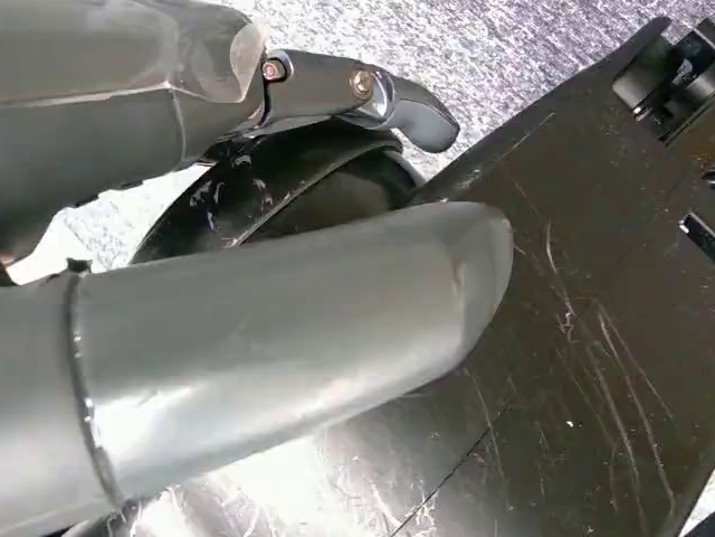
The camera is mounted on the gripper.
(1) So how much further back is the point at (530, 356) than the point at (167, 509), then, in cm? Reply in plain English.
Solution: 2.4 cm farther.
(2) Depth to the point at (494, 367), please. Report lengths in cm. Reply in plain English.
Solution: 13.9 cm or so.
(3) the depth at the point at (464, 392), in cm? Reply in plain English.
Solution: Somewhere near 13.4 cm.
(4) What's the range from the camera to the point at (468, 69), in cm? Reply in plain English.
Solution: 153.4 cm.
